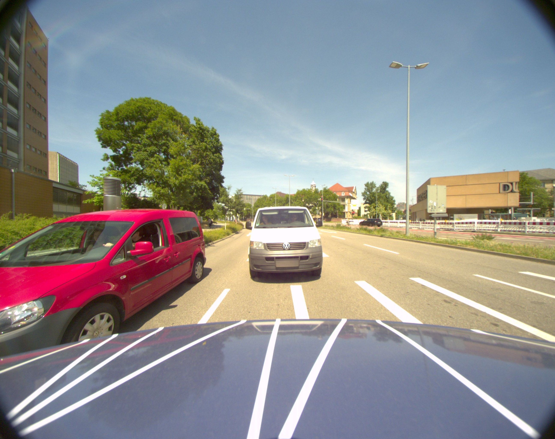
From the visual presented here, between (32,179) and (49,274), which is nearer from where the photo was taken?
(49,274)

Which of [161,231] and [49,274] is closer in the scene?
[49,274]

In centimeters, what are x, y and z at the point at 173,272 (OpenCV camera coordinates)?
(-202, 98, 376)

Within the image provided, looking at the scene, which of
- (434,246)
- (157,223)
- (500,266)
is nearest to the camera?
(157,223)

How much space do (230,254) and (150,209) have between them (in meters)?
32.8

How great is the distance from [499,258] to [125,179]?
3868cm

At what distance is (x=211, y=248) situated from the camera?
11817 mm

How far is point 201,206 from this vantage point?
34.3 m

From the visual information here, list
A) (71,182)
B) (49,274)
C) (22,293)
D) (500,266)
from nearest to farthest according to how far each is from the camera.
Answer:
(22,293)
(49,274)
(500,266)
(71,182)

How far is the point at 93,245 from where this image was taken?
3410mm

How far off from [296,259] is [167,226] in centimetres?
276

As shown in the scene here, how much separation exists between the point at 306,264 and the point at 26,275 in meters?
4.18

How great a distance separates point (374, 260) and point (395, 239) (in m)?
6.90

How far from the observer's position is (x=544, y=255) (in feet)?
22.8

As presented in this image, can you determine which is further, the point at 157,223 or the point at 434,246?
the point at 434,246

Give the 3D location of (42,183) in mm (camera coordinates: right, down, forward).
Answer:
(-20410, -3327, 16854)

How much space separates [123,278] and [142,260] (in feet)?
1.02

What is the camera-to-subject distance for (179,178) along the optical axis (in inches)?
380

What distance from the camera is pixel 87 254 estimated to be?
369 centimetres

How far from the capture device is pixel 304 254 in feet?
14.7

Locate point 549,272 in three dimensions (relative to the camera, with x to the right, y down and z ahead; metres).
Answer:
(7.48, 1.39, 5.39)

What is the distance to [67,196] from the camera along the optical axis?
20758 mm

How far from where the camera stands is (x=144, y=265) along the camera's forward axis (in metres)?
2.74
